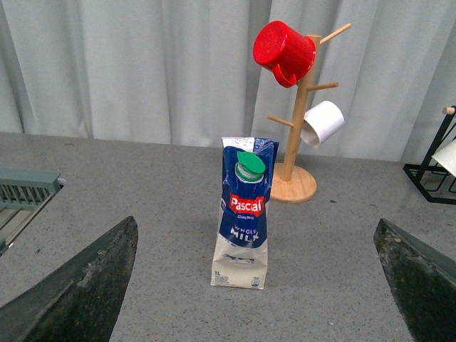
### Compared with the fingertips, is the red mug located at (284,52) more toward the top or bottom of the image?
The red mug located at (284,52) is closer to the top edge than the fingertips.

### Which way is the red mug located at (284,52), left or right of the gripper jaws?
Right, judging by the image.

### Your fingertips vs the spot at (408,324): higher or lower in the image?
The fingertips are higher in the image.

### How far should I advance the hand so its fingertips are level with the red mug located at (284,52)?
About 35.3cm.

